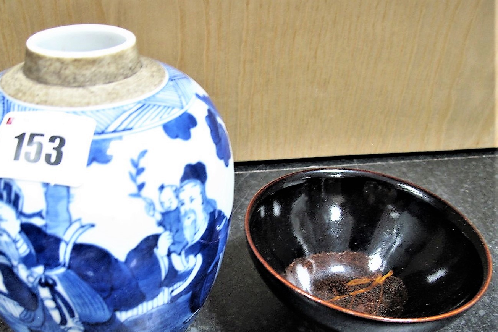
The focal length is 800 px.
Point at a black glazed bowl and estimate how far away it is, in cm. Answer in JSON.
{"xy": [378, 244], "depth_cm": 40.2}
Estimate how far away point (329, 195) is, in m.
0.41
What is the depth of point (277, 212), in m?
0.39
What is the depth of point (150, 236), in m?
0.28
